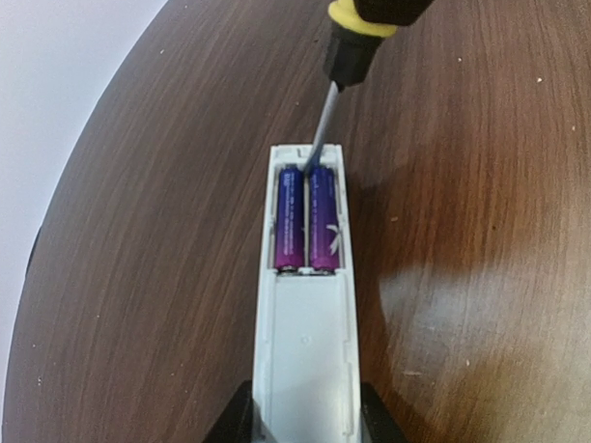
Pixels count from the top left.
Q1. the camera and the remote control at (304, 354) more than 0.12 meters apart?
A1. no

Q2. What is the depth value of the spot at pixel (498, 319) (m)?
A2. 0.094 meters

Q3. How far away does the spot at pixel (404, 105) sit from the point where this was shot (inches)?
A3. 5.7 inches

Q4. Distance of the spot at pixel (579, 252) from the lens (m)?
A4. 0.085 meters

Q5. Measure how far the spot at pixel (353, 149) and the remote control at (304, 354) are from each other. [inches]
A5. 4.0 inches

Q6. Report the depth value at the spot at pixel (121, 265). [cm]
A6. 21.7 centimeters

